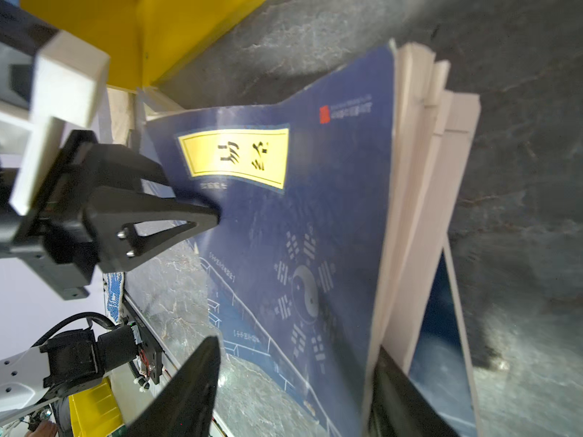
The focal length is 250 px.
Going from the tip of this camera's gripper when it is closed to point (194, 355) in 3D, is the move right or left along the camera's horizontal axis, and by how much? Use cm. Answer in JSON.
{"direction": "left", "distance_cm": 3.0}

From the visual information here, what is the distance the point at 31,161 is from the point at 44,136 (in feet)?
0.05

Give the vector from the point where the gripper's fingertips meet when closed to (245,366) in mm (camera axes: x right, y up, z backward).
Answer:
(-45, -96, -161)

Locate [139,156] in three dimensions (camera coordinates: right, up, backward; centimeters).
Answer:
(-11.9, 4.6, -18.8)

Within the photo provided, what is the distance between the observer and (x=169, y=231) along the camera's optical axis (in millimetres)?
189

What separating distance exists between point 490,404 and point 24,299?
876 mm

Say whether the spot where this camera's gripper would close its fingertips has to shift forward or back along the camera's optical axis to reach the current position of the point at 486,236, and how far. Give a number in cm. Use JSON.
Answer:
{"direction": "forward", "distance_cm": 1.8}

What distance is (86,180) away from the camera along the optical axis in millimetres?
152

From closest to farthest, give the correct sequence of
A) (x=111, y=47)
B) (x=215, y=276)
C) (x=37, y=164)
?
(x=37, y=164) → (x=215, y=276) → (x=111, y=47)

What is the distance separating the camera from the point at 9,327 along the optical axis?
566mm

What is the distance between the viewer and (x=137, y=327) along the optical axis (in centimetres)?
47.7

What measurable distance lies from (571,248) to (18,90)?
234 millimetres

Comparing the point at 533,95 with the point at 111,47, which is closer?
the point at 533,95

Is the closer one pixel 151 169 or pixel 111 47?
pixel 151 169

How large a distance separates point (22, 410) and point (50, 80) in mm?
486

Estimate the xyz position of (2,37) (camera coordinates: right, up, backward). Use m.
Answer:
(-0.111, 0.065, -0.090)

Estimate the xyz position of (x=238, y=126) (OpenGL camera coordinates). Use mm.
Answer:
(-35, 57, -160)

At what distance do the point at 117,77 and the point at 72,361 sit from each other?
405mm

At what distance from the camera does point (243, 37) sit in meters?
0.21

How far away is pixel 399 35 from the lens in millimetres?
127

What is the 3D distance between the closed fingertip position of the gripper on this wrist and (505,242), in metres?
0.10

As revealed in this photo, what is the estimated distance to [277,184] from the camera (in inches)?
5.86

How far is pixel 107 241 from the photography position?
6.21 inches

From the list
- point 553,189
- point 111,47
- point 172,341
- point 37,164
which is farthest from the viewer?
point 172,341

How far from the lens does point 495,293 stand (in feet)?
0.37

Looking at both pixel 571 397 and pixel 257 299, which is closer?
pixel 571 397
